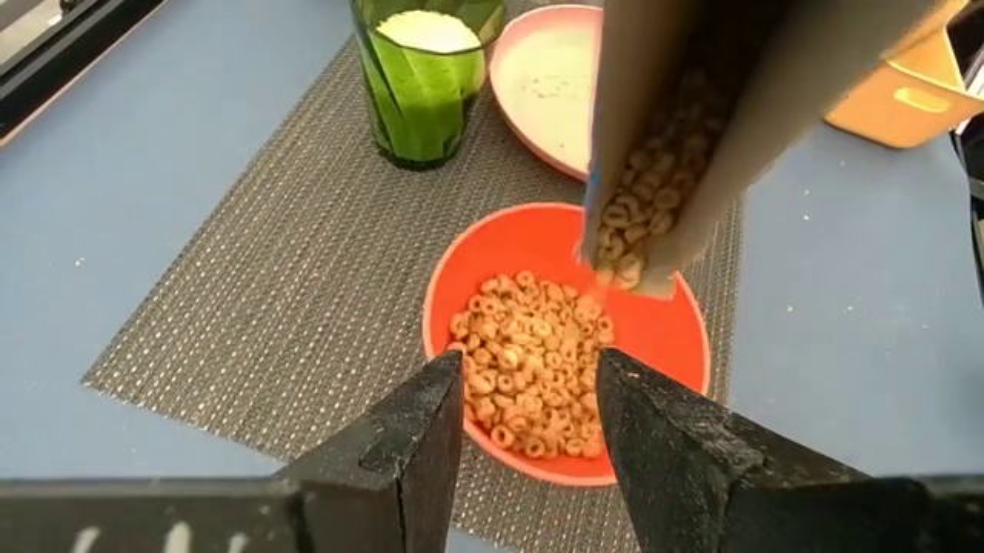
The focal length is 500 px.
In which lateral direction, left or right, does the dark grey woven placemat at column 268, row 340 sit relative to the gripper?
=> Left.
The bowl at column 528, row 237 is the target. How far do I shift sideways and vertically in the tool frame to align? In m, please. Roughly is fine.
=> 0.01 meters right / 0.02 meters down.
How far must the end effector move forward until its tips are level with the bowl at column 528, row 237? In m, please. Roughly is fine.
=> 0.19 meters.
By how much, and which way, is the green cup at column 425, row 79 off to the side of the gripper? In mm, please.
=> 51 millimeters left.
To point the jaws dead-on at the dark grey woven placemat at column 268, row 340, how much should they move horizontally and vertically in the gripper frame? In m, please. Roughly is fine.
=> 0.14 meters left / 0.07 meters down.
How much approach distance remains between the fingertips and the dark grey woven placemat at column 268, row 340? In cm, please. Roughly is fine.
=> 16 centimeters.
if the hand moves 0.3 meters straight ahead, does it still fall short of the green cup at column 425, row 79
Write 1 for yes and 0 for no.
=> 0
